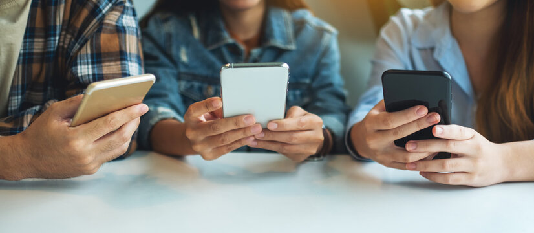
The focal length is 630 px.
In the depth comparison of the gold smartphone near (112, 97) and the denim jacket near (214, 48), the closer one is the gold smartphone.
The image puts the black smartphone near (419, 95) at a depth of 75.2 centimetres.
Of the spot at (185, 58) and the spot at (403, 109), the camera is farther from the spot at (185, 58).
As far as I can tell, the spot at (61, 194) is 78.0 centimetres from the camera.
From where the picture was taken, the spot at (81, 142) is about 74.4 centimetres away.
